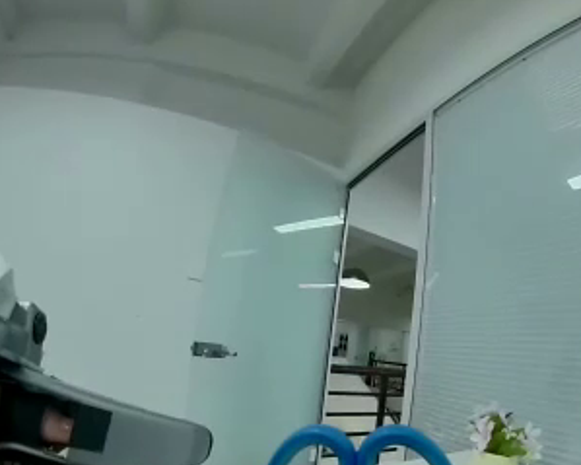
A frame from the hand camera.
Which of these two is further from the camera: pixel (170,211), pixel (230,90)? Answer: pixel (230,90)
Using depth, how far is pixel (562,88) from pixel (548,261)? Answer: 0.67m
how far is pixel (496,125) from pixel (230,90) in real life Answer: 1.89m
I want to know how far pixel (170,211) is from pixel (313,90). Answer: 1.71m
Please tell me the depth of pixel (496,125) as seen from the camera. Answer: 1.07m
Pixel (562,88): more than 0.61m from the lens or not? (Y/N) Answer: Y
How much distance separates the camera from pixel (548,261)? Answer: 0.67m
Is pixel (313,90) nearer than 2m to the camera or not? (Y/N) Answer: N
